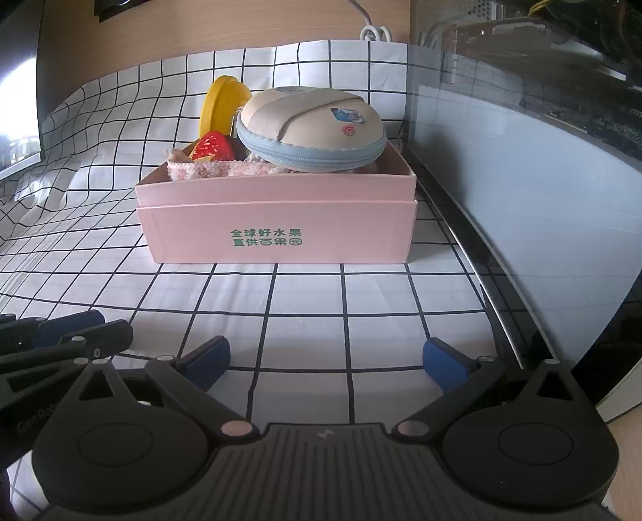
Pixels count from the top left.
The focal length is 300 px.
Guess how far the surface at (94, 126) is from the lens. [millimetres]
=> Around 350 mm
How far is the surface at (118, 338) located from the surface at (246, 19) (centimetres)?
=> Around 43.0 cm
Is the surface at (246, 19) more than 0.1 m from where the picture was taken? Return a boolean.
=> True
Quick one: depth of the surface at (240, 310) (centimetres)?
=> Around 17.8 cm
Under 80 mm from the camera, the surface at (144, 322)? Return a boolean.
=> False
